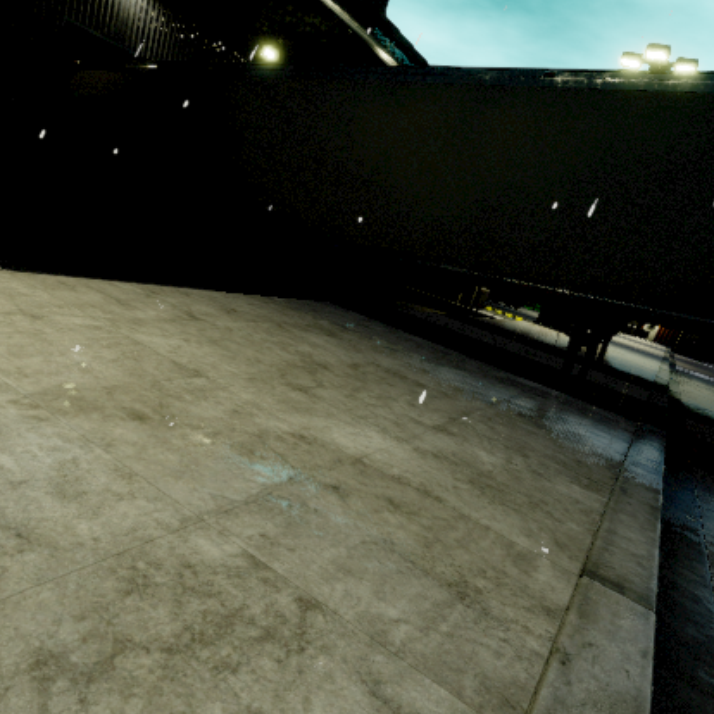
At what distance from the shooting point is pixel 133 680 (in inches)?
49.5

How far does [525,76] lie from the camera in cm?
806

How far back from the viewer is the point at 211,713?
1242 millimetres

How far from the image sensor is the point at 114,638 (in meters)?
1.36

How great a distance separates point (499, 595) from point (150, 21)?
1626 cm

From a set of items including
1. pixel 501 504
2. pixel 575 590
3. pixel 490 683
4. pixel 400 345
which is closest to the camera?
pixel 490 683

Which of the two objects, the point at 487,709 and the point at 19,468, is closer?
the point at 487,709

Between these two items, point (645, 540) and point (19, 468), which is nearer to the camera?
point (19, 468)

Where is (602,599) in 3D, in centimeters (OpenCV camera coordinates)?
(107, 107, 239)

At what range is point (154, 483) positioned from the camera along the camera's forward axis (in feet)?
7.10

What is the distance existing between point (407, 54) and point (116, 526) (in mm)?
13904

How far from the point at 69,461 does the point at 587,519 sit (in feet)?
9.42

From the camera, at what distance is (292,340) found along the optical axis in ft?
18.6

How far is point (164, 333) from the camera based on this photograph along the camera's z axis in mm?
4403

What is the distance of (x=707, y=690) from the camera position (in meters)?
2.36

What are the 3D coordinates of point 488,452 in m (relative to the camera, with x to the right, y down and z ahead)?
(0.95, 0.72, 4.04)

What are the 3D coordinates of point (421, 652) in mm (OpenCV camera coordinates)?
(206, 954, 1702)

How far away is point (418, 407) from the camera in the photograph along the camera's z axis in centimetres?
464

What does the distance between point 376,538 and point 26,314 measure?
300cm

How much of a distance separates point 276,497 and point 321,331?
4.36 m

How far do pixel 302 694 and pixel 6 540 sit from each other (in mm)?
1008

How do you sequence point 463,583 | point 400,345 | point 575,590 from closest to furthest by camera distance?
point 463,583 → point 575,590 → point 400,345

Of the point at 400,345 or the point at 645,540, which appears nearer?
the point at 645,540
